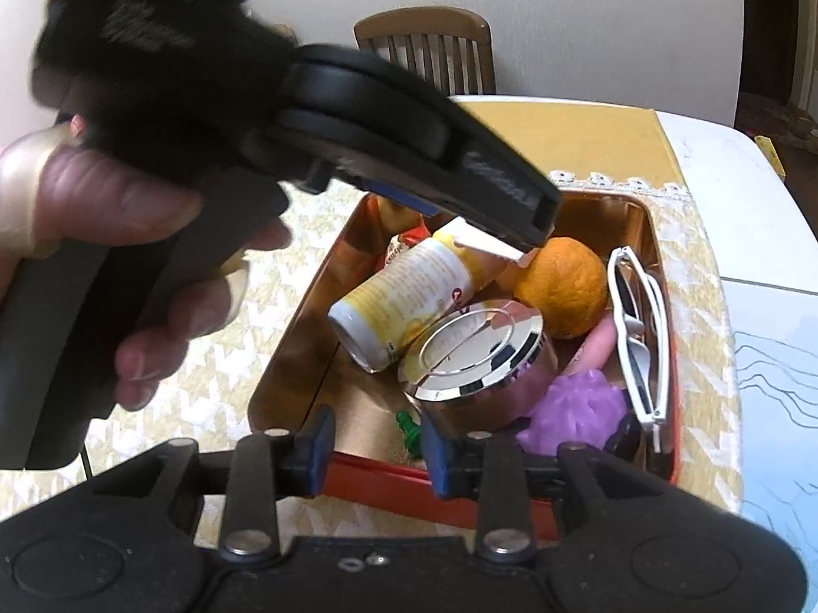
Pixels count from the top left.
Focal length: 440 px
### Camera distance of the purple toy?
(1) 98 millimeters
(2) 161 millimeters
2

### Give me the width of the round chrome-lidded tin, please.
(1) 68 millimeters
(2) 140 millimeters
1

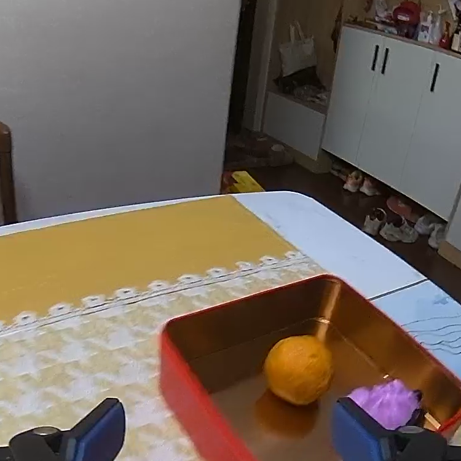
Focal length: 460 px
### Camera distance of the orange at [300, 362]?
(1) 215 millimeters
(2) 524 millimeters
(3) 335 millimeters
3

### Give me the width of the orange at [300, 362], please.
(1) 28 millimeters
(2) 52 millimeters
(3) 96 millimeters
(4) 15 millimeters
2

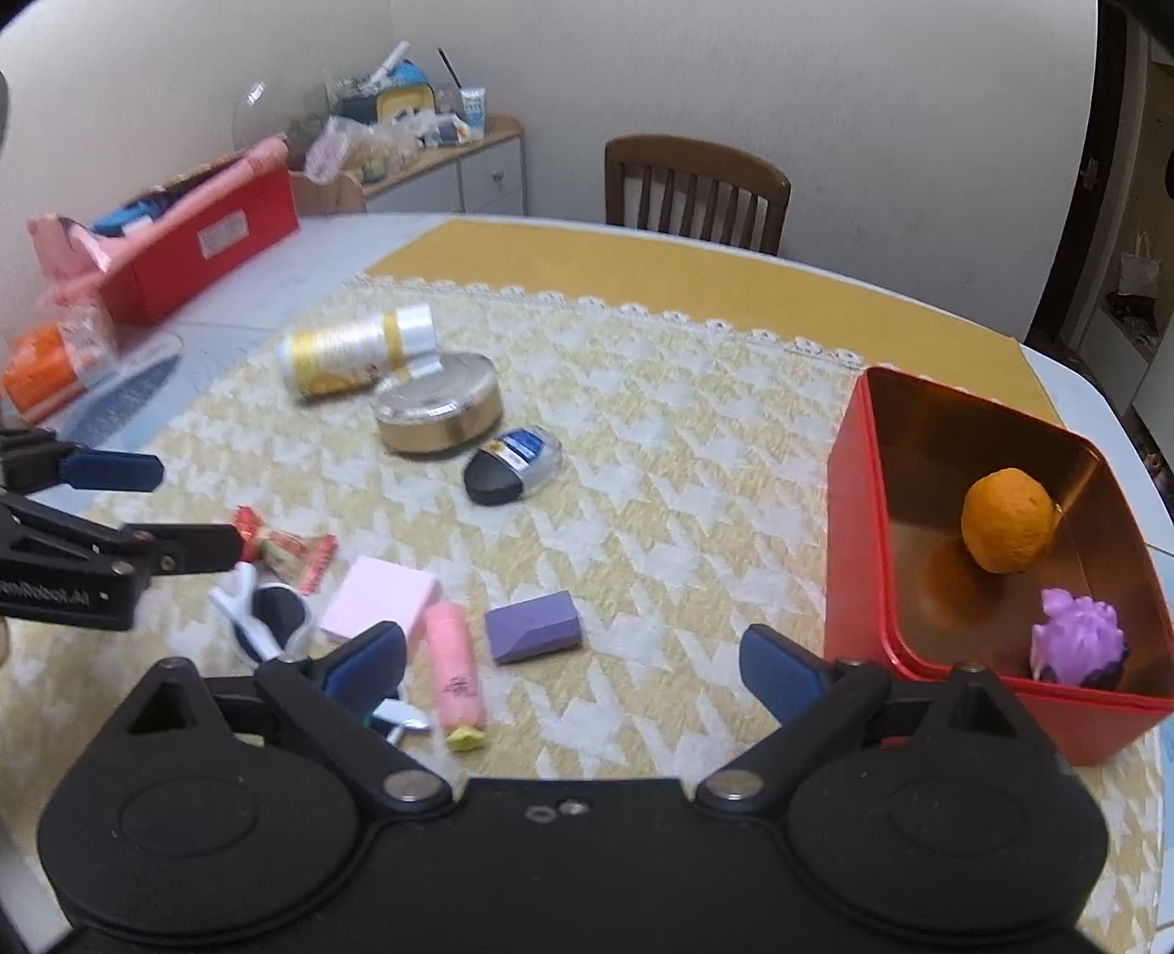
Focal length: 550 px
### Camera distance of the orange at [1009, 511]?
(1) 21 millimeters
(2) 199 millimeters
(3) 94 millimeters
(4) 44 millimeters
2

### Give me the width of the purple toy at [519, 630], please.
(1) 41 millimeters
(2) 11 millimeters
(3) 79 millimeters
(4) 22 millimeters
4

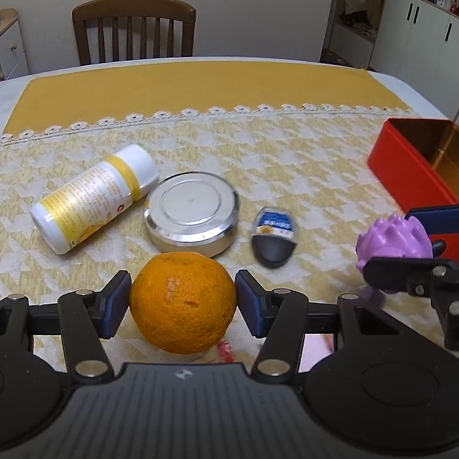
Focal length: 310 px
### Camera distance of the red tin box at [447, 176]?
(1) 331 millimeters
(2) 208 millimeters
1

